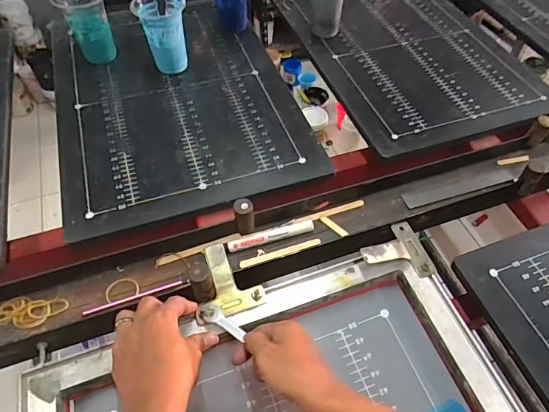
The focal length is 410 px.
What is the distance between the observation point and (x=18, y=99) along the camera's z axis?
211.3cm

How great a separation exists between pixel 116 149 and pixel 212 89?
0.691 ft

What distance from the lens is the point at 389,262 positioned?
0.509m

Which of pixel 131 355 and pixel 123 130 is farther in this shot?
pixel 123 130

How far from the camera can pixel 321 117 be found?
197.7cm

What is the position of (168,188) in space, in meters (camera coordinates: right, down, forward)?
(-0.156, -0.026, 0.636)

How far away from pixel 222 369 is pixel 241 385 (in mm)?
29

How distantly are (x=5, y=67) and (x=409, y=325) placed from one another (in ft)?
2.804

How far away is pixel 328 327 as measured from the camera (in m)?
0.491

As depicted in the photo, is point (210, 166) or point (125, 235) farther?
point (210, 166)

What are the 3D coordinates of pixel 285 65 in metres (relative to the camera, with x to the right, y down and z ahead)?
(0.066, -0.770, 2.308)

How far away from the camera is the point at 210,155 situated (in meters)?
0.677

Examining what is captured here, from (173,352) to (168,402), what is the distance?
1.83 inches

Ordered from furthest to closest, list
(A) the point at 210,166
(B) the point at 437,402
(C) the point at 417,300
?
1. (A) the point at 210,166
2. (C) the point at 417,300
3. (B) the point at 437,402

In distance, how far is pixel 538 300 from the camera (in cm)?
50.2

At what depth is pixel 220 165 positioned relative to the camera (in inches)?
26.11

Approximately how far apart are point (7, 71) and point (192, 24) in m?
0.369

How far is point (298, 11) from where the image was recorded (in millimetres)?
968

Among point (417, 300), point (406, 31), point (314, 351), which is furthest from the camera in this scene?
point (406, 31)

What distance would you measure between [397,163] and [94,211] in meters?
0.467

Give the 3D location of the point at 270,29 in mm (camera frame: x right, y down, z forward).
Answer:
(-14, -946, 2276)

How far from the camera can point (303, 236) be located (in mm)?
568

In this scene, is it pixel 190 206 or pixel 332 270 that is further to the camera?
pixel 190 206
